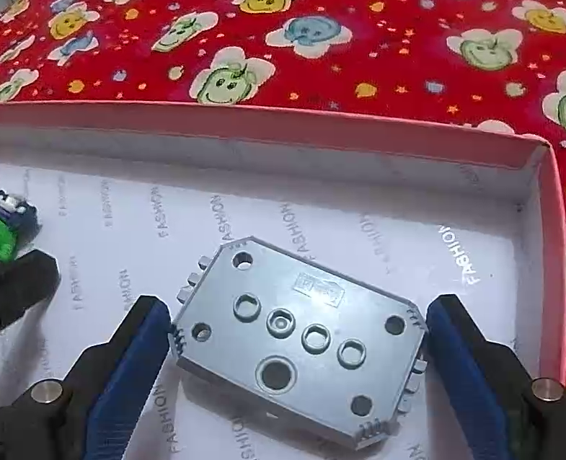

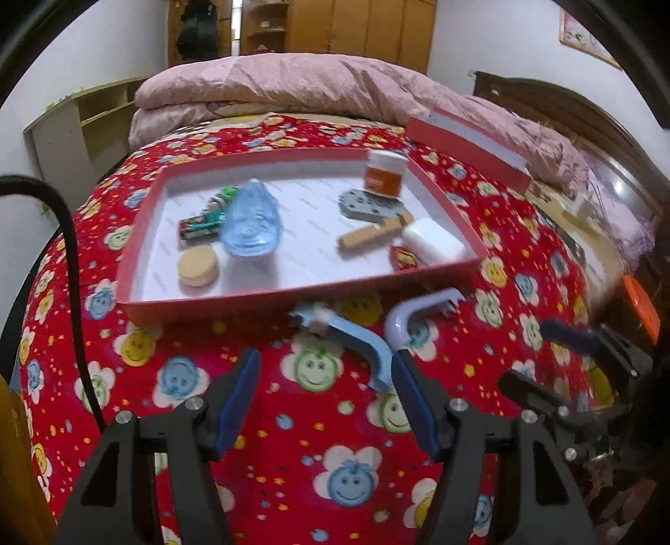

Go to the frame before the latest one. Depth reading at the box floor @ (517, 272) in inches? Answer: I'd estimate 5.0 in.
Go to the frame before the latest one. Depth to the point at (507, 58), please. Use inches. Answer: It's roughly 6.9 in from the lens.
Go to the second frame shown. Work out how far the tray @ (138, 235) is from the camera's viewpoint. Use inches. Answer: Looks like 6.3 in.
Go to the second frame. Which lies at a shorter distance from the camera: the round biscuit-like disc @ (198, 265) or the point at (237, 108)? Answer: It looks like the round biscuit-like disc @ (198, 265) is nearer.
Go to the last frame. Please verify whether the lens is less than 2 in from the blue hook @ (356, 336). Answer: No
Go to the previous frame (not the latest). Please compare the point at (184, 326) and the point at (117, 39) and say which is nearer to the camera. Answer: The point at (184, 326) is nearer.
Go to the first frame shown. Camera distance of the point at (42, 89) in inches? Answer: Estimated at 8.8 in.
